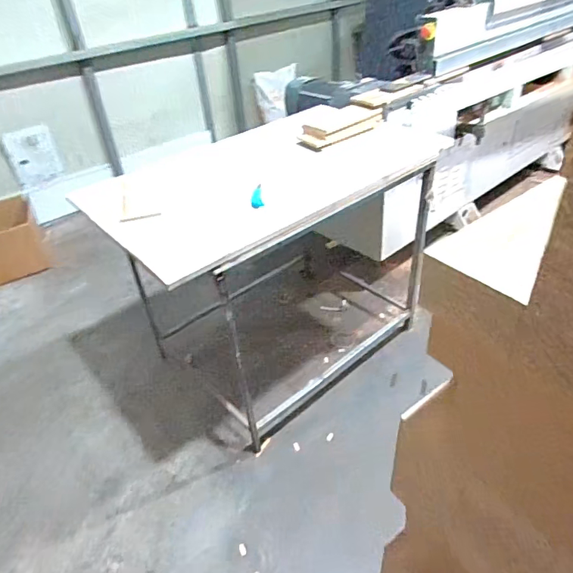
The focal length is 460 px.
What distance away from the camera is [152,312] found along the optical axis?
85.30 inches

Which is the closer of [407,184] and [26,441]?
[26,441]

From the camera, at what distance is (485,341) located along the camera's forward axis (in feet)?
1.788

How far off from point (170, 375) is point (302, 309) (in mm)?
844

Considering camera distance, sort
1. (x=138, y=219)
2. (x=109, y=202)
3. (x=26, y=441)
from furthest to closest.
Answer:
(x=26, y=441) → (x=109, y=202) → (x=138, y=219)

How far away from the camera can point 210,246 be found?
1275mm

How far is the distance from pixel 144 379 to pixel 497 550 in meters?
1.634

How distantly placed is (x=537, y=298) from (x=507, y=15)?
2.527 metres

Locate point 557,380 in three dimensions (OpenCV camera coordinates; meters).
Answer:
(0.292, 0.102, 0.491)

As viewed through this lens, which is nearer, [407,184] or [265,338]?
[407,184]

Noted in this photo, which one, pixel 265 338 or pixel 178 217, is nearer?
pixel 178 217

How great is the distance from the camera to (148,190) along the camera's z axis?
5.291ft

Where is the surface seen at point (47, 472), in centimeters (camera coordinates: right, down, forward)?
(-96.1, 74.6, 183.4)

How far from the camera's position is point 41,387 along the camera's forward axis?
81.00 inches

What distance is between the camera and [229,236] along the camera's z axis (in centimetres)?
131.4

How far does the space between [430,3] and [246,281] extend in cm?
173.5

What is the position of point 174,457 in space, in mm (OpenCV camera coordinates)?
(-449, 684, 1823)

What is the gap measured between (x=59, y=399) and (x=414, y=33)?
7.872 feet

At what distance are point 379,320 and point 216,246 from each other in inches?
53.70

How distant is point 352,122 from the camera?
1904 mm

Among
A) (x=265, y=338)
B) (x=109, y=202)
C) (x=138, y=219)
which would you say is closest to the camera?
(x=138, y=219)

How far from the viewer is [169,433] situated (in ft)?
6.233

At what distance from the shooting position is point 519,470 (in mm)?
627
